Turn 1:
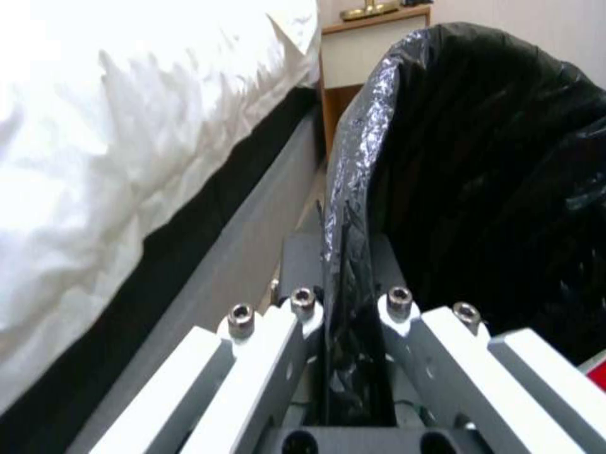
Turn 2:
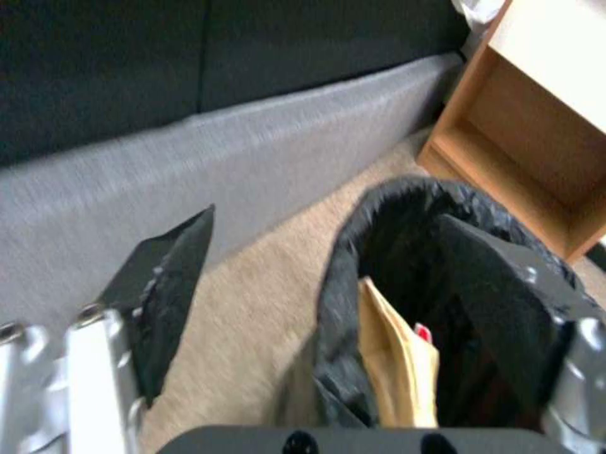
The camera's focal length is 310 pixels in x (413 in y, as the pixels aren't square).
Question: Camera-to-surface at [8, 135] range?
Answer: 20.2 cm

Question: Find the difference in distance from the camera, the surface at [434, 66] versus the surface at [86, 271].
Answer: 48.3 cm

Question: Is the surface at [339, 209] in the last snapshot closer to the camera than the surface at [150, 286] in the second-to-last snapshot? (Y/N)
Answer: N

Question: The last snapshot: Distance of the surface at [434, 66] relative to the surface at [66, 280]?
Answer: 81.1 cm

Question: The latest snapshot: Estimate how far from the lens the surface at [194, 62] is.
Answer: 28.3 cm

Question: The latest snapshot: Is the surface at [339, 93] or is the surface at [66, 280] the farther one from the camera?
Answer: The surface at [339, 93]

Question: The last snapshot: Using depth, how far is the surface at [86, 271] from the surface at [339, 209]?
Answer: 44.9 cm

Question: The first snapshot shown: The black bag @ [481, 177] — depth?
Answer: 18.1 cm

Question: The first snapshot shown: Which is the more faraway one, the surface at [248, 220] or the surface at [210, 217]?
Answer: The surface at [248, 220]

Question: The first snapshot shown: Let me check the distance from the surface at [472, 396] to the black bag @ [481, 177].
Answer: 14.5 cm

